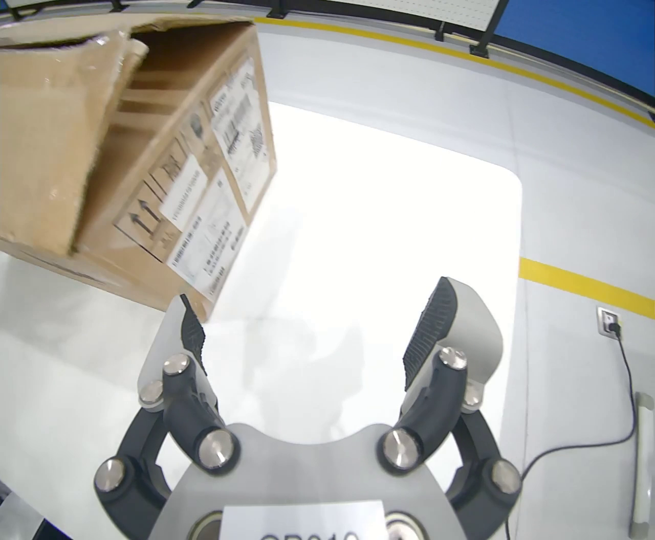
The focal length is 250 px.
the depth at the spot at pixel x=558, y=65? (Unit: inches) Somewhere near 54.7 in.
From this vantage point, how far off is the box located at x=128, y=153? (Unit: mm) About 139 mm.
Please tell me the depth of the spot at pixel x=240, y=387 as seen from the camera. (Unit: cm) It's 24.3 cm away.
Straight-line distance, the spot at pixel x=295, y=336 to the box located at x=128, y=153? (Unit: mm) Somewhere around 204 mm.
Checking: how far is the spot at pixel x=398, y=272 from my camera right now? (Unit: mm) It's about 287 mm away.
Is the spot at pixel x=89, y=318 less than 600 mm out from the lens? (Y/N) Y
